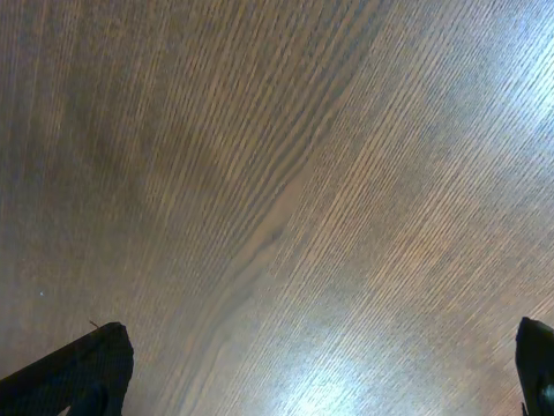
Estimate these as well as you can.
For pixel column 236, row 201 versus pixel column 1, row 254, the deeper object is pixel column 1, row 254.
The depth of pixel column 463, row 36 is 173 millimetres.
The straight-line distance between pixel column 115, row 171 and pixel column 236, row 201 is 71 millimetres.
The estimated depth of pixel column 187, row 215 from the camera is 234 millimetres.
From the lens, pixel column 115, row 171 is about 225 millimetres away.
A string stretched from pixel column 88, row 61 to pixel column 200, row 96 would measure 58 millimetres.
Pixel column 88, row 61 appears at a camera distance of 199 millimetres.
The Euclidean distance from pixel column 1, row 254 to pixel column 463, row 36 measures 307 millimetres.
